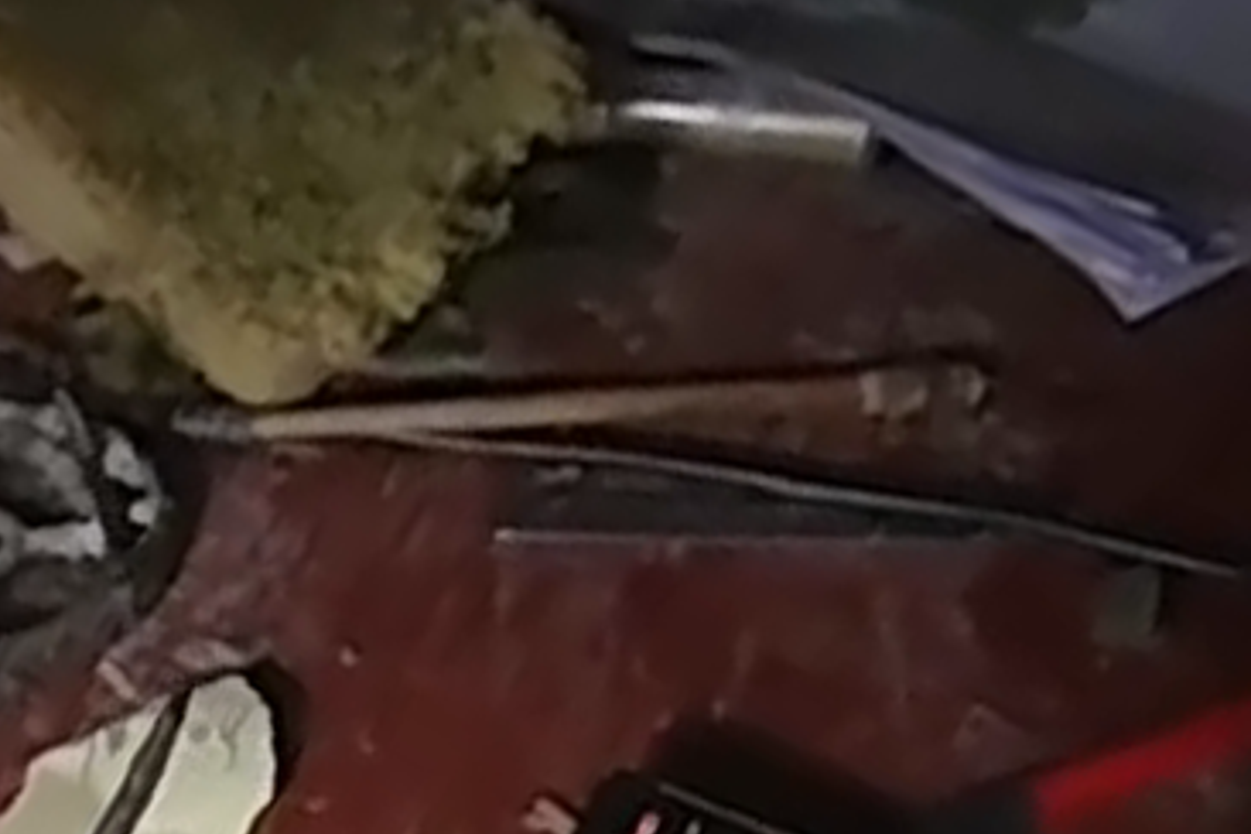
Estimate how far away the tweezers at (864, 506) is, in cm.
45.5
